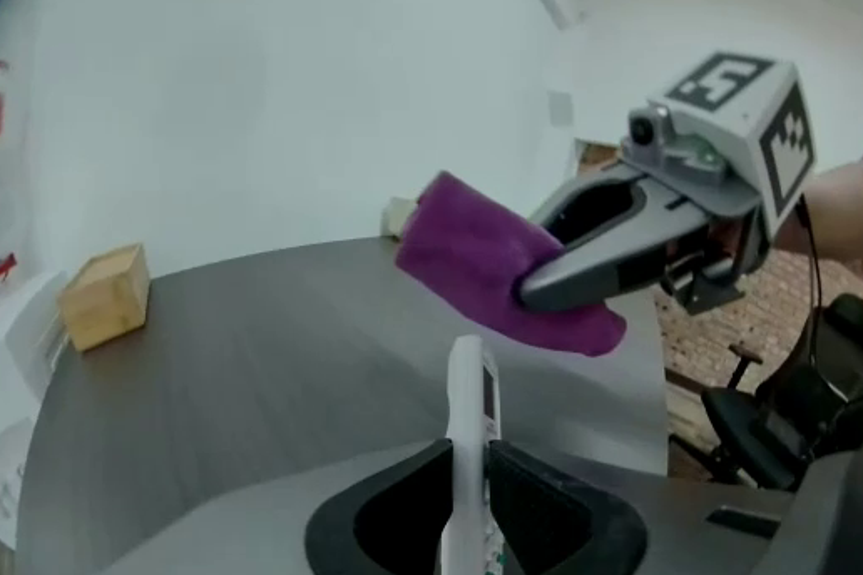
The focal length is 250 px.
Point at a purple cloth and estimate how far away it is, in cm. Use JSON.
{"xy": [465, 244], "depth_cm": 11.5}
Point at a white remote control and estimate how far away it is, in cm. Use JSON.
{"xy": [472, 542], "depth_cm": 8.6}
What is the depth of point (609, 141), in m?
1.266
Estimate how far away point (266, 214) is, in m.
0.475
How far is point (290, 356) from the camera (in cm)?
23.3
